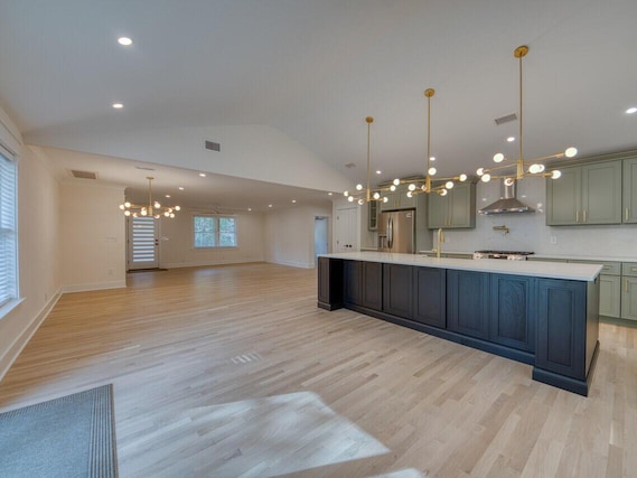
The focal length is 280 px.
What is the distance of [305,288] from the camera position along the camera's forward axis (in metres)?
6.39

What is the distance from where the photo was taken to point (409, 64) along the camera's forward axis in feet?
10.8

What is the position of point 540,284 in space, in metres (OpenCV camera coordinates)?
(1.93, 0.40, 2.45)

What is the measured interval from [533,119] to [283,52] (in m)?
3.58

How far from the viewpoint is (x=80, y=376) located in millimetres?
2428

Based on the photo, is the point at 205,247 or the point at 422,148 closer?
the point at 422,148

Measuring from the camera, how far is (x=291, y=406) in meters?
2.00

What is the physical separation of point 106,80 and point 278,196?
5.52 m

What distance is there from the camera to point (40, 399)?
6.89ft

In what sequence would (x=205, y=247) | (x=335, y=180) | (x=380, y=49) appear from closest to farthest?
(x=380, y=49) < (x=335, y=180) < (x=205, y=247)

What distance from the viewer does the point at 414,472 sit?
4.77ft

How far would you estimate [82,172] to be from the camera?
5079 mm

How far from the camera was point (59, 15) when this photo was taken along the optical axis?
1.65m

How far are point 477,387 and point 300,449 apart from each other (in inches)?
61.4

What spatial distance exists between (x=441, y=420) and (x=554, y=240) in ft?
15.6

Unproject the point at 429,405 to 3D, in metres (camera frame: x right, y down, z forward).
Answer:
(0.81, 1.22, 2.03)

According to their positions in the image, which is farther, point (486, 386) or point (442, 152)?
point (442, 152)

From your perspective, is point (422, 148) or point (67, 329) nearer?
point (67, 329)

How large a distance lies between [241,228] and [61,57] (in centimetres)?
992

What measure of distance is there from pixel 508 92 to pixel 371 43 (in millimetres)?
2028

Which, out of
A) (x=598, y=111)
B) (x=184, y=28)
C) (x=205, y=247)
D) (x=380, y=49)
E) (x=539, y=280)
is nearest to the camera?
(x=184, y=28)

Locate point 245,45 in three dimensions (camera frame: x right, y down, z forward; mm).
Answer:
(-628, -1659, 2359)

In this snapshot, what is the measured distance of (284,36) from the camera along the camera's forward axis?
7.72 feet
